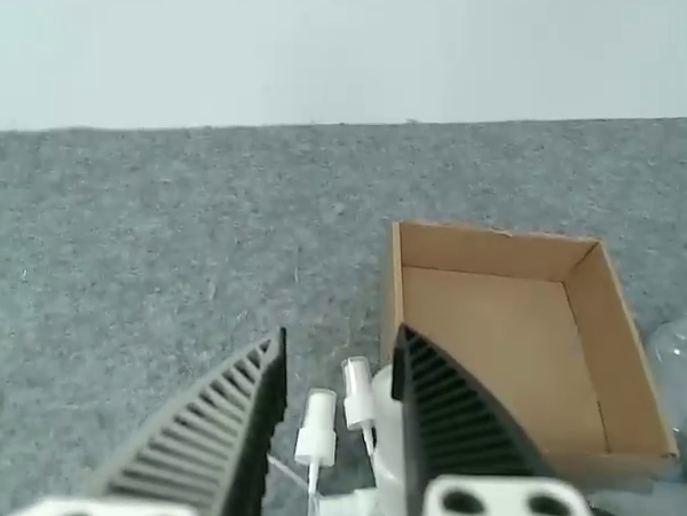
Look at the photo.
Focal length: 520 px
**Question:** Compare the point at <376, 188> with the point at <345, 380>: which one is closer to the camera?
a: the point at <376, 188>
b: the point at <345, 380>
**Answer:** b

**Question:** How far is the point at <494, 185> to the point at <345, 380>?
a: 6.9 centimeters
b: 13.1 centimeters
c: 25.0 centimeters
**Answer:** c

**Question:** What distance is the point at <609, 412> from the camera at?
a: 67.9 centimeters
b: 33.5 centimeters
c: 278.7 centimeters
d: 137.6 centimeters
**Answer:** b

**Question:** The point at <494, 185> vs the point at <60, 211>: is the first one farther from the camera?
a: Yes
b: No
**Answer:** a

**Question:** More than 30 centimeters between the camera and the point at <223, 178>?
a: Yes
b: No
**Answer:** a

